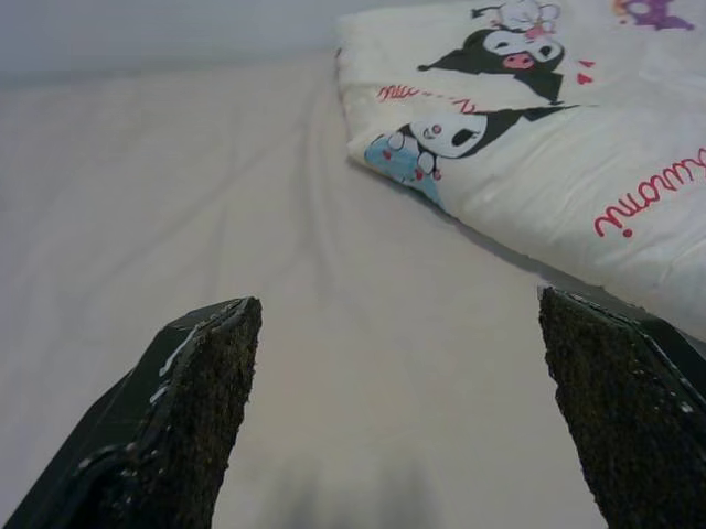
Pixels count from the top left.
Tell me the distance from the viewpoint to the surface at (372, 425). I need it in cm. Estimated at 39.9 cm.
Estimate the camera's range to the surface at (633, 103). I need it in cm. That's 58.6 cm.
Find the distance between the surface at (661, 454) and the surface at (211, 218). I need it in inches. approx 23.3 in
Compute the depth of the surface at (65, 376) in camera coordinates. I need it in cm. 47.4 cm or so.
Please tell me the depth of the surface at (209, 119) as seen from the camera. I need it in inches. Close to 30.2 in.
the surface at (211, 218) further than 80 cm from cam No.
